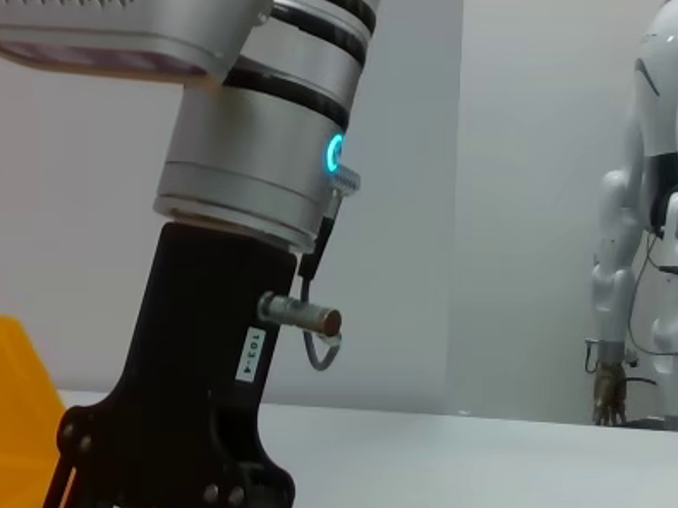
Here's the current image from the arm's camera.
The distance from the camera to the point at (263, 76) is 314mm.
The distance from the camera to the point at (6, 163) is 774mm.
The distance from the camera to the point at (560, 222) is 2527mm.
